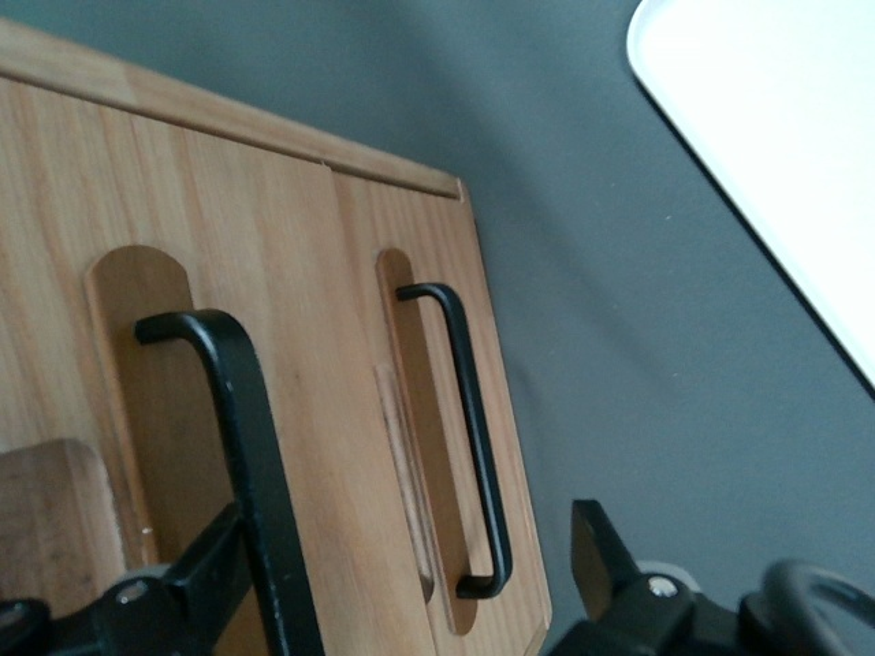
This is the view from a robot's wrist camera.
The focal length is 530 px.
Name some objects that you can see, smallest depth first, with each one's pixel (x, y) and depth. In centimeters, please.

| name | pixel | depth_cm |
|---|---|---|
| wooden cabinet | [275, 224] | 20.7 |
| white tray | [775, 99] | 30.0 |

